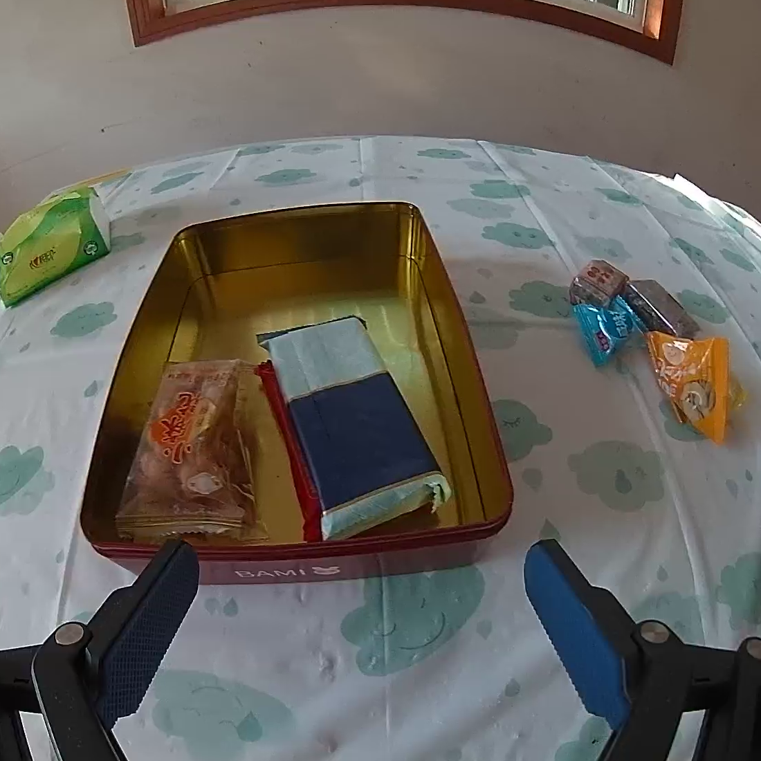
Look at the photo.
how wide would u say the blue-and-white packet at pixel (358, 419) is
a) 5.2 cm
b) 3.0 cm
a) 5.2 cm

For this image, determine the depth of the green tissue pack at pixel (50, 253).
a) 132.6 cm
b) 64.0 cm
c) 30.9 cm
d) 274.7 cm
c) 30.9 cm

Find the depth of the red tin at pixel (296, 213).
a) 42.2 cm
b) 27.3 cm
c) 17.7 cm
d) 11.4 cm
b) 27.3 cm

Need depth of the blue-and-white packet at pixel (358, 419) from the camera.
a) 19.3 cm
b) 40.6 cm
a) 19.3 cm

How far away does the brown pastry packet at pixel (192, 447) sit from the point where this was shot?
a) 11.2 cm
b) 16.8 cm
b) 16.8 cm

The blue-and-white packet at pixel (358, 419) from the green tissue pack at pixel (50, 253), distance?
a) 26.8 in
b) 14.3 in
b) 14.3 in

